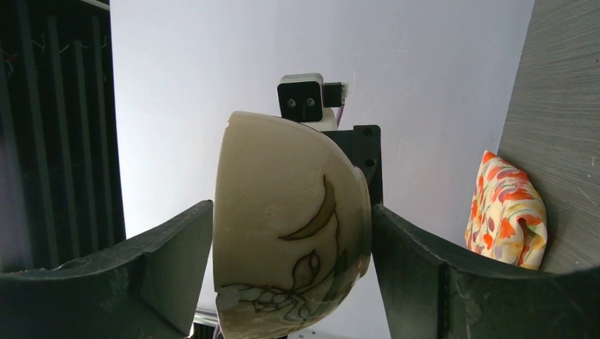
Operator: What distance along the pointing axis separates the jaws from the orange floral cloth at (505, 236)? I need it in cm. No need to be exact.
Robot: 12
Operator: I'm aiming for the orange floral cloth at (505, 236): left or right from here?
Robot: right
